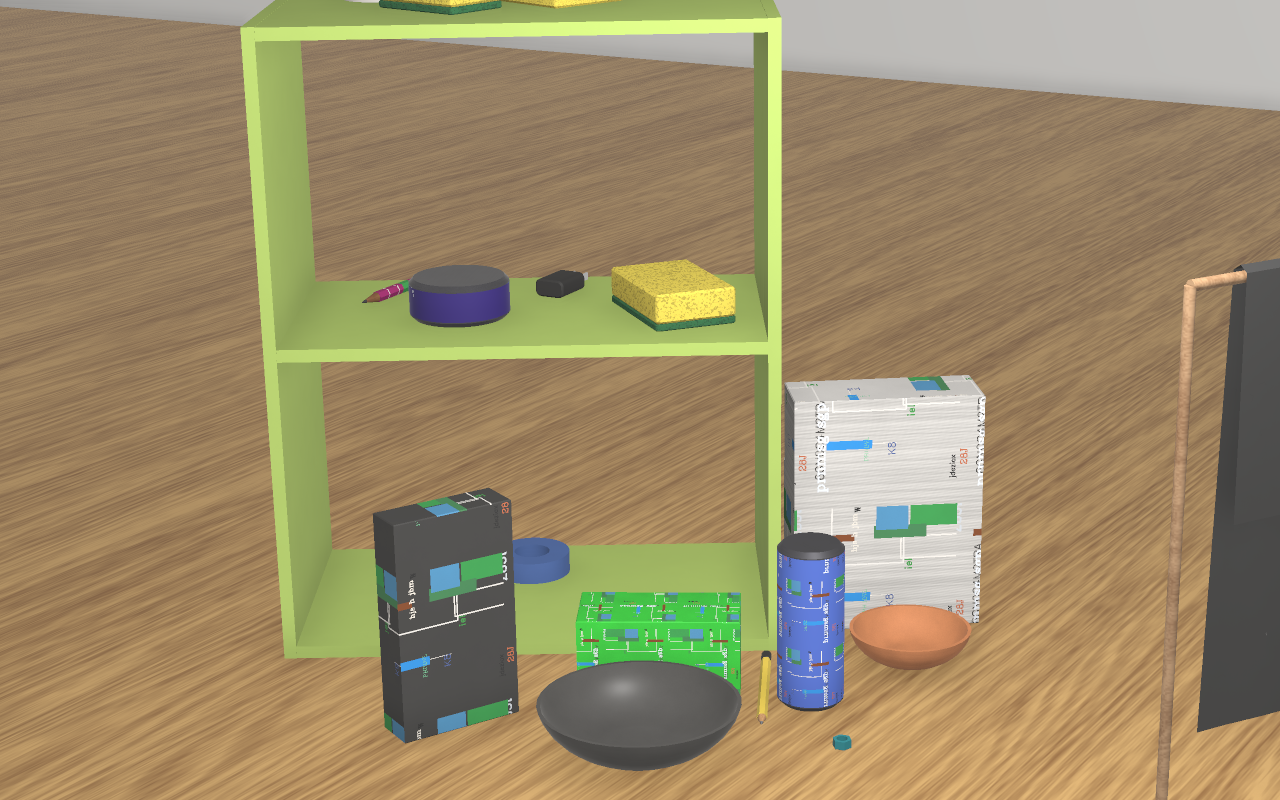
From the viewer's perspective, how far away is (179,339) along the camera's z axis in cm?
285.1

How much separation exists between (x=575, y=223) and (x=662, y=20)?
1747mm

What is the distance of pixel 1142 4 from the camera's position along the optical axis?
440.4cm

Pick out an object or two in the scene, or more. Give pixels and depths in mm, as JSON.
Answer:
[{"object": "bowl", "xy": [639, 713], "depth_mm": 1742}, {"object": "box", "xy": [891, 485], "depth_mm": 1877}]

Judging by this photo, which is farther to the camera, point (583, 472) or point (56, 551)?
point (583, 472)

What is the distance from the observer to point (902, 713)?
1.75m

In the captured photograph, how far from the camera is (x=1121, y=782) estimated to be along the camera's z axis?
1.63 meters

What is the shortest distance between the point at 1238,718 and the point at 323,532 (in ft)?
2.88

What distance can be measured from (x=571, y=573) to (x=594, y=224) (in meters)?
1.50

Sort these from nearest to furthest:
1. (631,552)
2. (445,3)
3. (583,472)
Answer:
(445,3)
(631,552)
(583,472)

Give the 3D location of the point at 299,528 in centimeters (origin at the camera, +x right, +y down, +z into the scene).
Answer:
(-29.0, 10.9, 189.9)

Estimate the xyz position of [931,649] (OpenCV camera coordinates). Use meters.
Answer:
(0.235, 0.201, 1.798)

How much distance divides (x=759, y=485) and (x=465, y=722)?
0.39 meters

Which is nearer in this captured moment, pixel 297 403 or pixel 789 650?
pixel 789 650

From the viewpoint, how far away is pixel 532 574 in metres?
2.00

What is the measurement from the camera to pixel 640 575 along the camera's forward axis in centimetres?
201.3

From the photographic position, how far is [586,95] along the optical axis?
462.6cm

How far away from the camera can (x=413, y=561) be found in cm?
167.9
